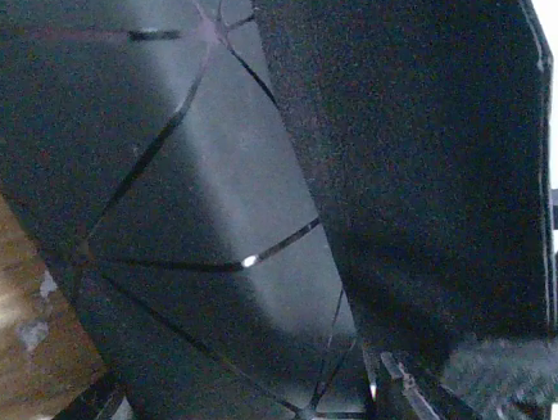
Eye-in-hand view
Give me the range from the camera to point (44, 332). Use cm.
=> 7.9
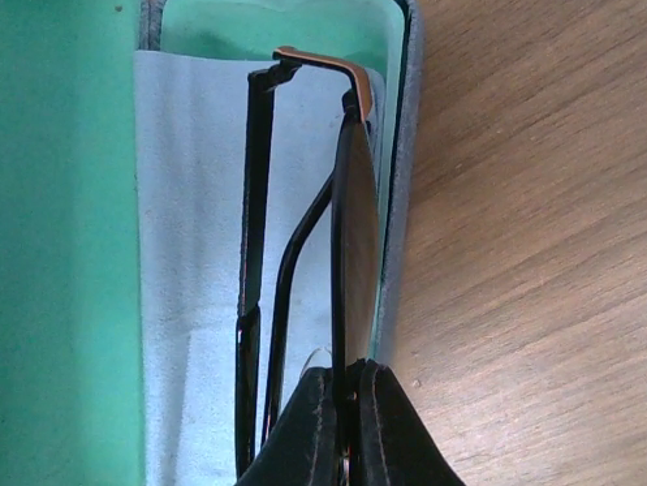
Give me the range from the camera to point (242, 56). Use cm.
=> 12.8
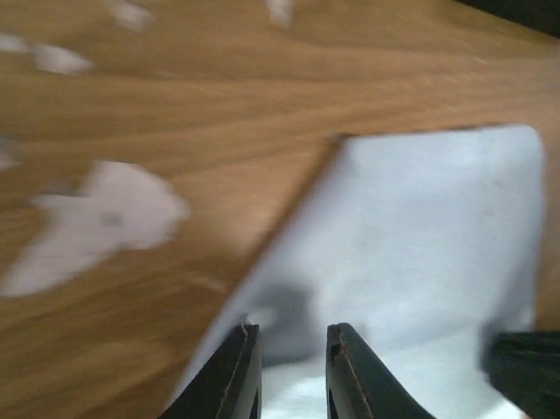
Give me the range from the camera to point (435, 357). Use cm.
=> 12.7
